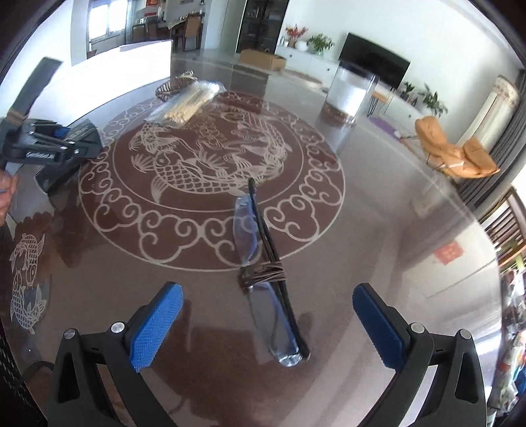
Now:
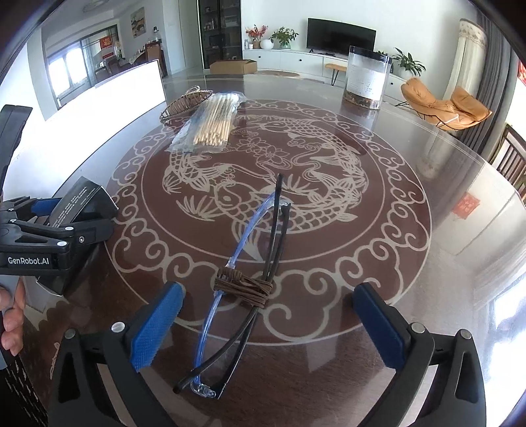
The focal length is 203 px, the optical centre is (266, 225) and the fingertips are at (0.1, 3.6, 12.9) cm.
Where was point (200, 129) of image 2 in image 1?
[173, 107]
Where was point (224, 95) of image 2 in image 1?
[207, 84]
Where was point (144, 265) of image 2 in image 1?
[95, 190]
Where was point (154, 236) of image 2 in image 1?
[108, 175]
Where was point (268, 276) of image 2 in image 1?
[156, 214]
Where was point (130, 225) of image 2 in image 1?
[98, 165]
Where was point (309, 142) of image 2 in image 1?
[251, 133]
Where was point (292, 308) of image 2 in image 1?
[159, 238]
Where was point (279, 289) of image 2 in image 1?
[158, 224]
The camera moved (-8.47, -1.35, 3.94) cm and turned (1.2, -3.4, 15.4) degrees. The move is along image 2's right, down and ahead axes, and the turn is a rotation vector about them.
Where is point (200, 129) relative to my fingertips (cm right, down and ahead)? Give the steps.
Match in image 1: (173, 107)
Lens distortion: too large to triangulate
Depth ≈ 20.9 cm
Right of the camera ≈ -7.8 cm
Down from the camera ≈ -11.2 cm
Offset = (right, down, depth) - fingertips = (-7.8, -11.2, 20.9) - (0.1, 3.6, 12.9) = (-7.9, -14.8, 8.0) cm
Between the fingers? no
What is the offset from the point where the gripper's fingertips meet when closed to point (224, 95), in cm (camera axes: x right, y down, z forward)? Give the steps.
Match in image 1: (207, 84)
Lens distortion: too large to triangulate
Depth ≈ 24.6 cm
Right of the camera ≈ -6.1 cm
Down from the camera ≈ -18.9 cm
Offset = (right, down, depth) - fingertips = (-6.1, -18.9, 24.6) - (0.1, 3.6, 12.9) = (-6.2, -22.5, 11.7) cm
Between the fingers? no
